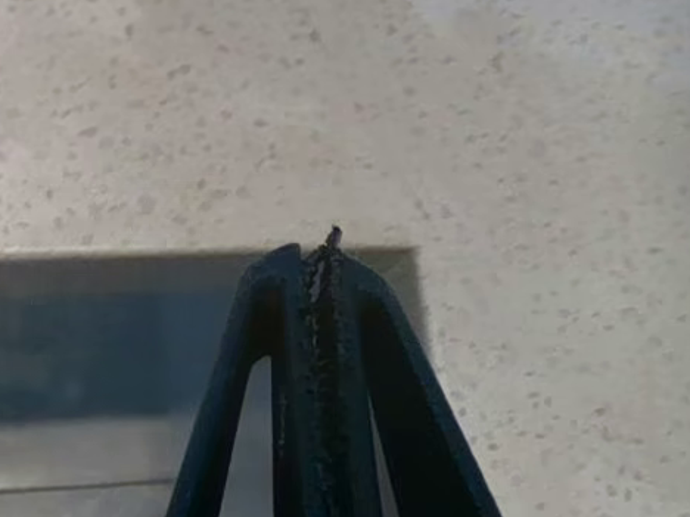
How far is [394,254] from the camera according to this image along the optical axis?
0.29 m

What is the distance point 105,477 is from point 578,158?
0.85m

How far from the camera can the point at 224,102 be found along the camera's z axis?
280 millimetres

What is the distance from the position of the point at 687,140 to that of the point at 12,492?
880mm

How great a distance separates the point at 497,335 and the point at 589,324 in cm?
3.0

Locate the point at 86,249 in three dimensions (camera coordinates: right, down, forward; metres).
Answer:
(-0.071, -0.003, 0.255)

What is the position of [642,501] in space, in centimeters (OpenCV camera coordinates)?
(8.4, 7.0, 28.2)

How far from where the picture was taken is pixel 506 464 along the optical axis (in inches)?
10.73

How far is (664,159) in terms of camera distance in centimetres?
32.1

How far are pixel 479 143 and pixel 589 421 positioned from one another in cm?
9.0

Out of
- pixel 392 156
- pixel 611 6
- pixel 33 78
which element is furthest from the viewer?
pixel 611 6

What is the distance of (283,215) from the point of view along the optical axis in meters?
0.28

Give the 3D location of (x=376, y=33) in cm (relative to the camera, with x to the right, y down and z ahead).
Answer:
(0.9, -6.9, 30.4)

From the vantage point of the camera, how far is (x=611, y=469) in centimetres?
28.2

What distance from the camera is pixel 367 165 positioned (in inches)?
11.36

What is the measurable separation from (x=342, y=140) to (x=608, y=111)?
3.56 inches

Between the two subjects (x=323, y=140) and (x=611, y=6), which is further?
(x=611, y=6)

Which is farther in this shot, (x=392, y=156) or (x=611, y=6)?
(x=611, y=6)

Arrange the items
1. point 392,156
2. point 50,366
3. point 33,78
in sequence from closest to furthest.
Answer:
1. point 33,78
2. point 392,156
3. point 50,366

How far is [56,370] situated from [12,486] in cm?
13.9

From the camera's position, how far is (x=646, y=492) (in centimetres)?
28.3

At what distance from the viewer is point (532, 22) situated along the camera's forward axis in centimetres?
32.2

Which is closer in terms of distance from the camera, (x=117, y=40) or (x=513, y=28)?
(x=117, y=40)
